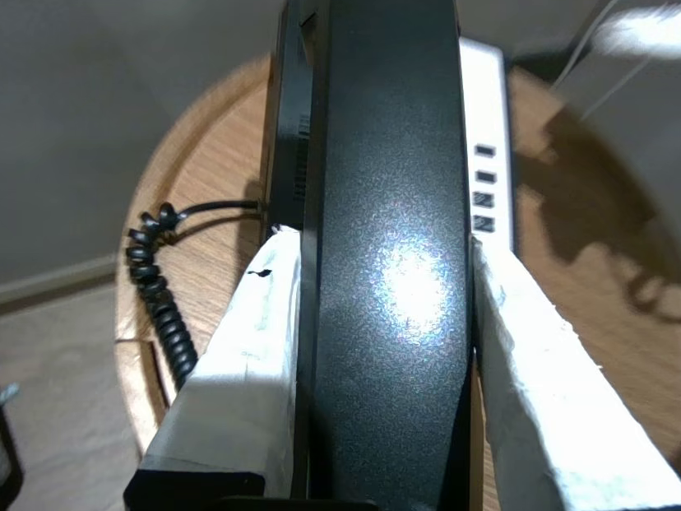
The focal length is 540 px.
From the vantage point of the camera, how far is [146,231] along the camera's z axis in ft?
0.936

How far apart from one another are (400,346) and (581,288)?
12.61 inches

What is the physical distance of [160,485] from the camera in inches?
2.83

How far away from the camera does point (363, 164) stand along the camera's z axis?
123mm

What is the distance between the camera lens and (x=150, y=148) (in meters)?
0.593

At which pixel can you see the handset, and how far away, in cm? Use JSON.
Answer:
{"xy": [390, 261], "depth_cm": 11.5}

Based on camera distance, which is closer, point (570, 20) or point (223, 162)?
point (223, 162)

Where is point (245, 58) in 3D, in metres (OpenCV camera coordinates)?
(-0.091, -0.190, 0.520)

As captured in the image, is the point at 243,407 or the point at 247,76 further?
the point at 247,76

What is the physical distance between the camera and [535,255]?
38.3cm

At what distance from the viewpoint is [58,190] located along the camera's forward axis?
0.590 meters

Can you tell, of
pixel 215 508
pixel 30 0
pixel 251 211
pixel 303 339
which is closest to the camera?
pixel 215 508

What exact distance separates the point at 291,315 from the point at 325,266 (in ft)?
0.043

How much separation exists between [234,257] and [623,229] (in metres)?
0.302

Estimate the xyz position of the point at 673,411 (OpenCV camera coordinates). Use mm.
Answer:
(232, 108, 367)

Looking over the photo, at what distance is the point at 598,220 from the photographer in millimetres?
415

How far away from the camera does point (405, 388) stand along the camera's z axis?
0.347 ft

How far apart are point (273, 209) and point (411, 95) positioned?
0.536 feet
